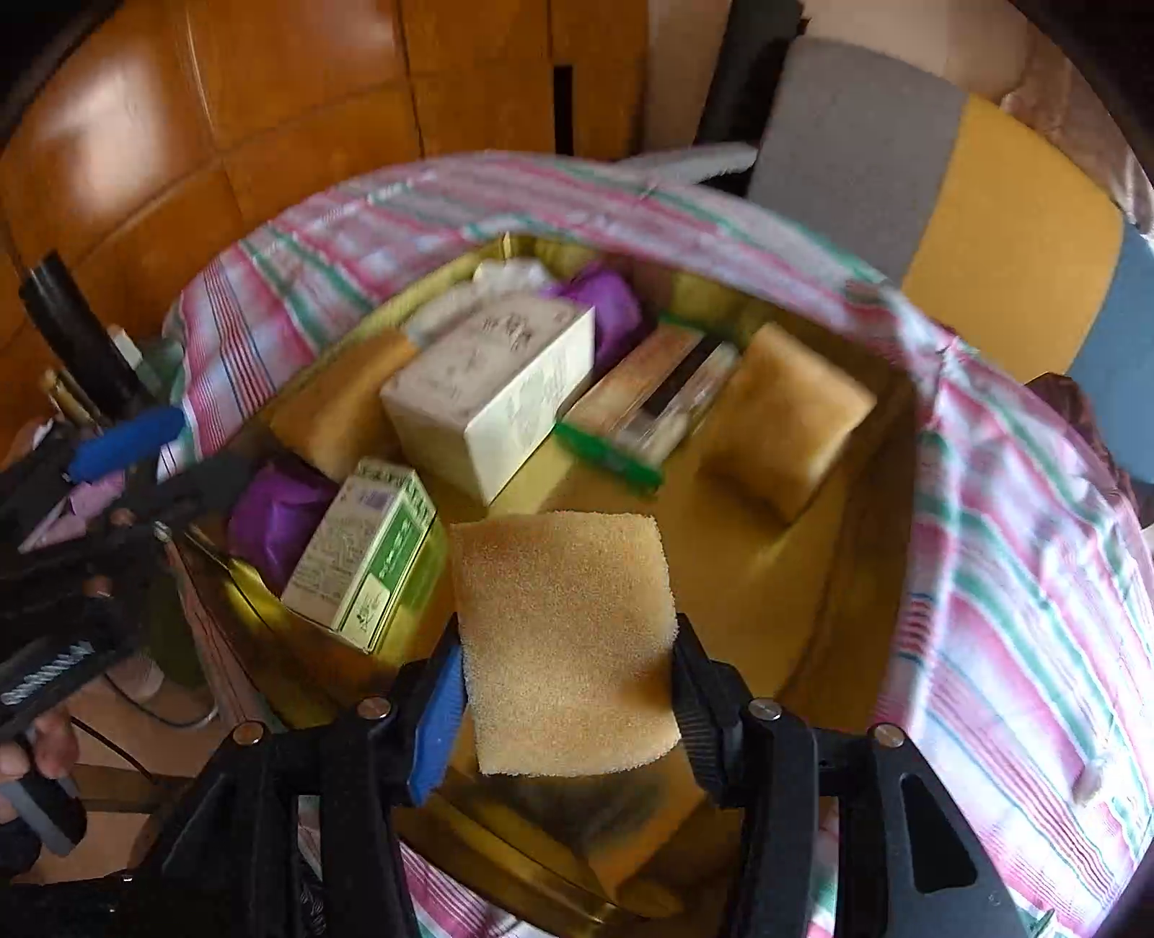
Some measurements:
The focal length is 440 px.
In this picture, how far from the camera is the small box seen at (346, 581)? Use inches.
5.6 in.

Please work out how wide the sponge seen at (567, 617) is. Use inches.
2.0 in.

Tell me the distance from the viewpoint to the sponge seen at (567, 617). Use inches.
3.9 in.

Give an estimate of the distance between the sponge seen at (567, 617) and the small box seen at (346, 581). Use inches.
3.5 in.

